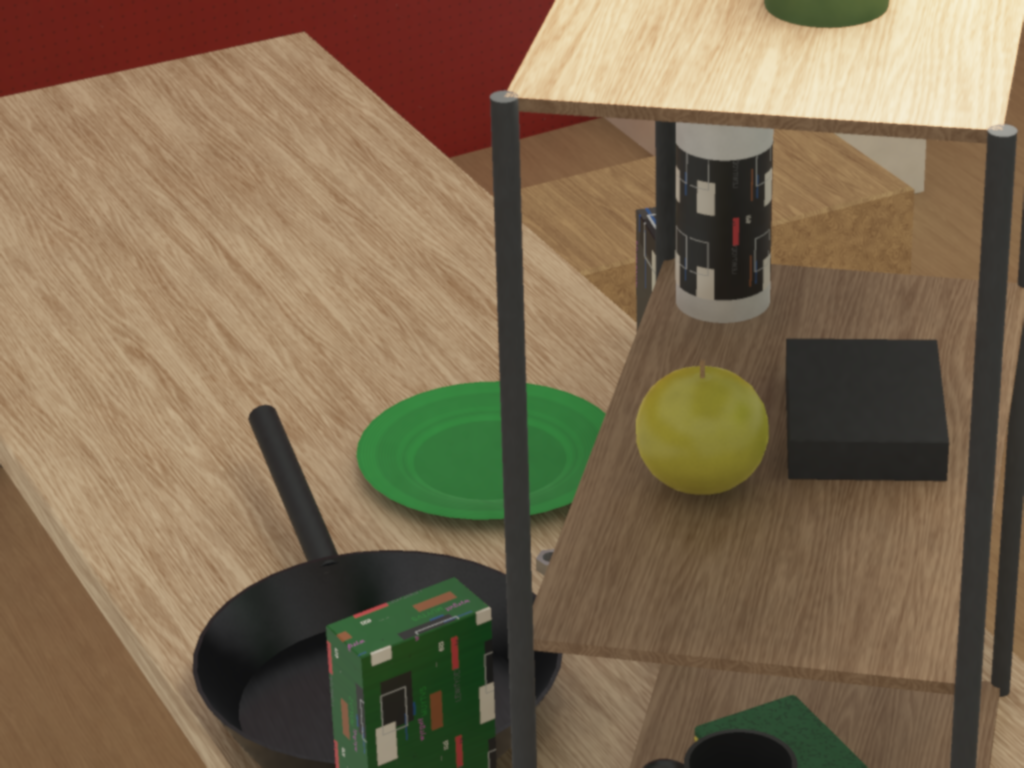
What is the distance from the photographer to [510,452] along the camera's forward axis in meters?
1.406

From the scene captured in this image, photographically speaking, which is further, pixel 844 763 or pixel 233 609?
pixel 233 609

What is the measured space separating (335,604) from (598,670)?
0.614ft

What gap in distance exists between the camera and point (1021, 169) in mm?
4454

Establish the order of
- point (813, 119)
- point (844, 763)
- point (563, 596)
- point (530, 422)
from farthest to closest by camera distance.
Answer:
point (530, 422) > point (844, 763) > point (563, 596) > point (813, 119)

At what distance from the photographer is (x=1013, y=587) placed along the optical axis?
1.878 metres

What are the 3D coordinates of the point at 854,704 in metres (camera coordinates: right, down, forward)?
(0.222, 0.207, 1.905)

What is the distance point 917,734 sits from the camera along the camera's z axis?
1876 mm

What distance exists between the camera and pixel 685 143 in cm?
169.8

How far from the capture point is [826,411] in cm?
160.1

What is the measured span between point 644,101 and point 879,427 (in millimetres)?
341

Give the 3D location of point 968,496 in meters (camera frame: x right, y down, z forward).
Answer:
(0.212, 0.052, 1.366)

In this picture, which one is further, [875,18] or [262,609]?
[262,609]

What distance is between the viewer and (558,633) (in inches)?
57.85

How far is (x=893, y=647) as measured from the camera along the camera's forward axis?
1451 mm

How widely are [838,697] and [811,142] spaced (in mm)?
1616

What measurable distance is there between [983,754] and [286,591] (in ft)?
1.567
